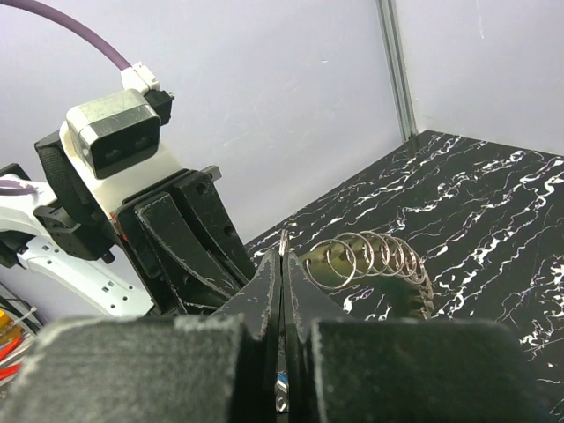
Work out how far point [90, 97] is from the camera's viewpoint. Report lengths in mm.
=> ~627 mm.
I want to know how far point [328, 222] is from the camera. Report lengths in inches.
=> ~29.9 in.
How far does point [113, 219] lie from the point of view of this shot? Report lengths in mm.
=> ~203 mm.
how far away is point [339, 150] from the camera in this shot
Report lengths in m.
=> ~0.908 m.
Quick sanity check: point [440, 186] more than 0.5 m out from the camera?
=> Yes.
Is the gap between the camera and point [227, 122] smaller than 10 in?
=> No.
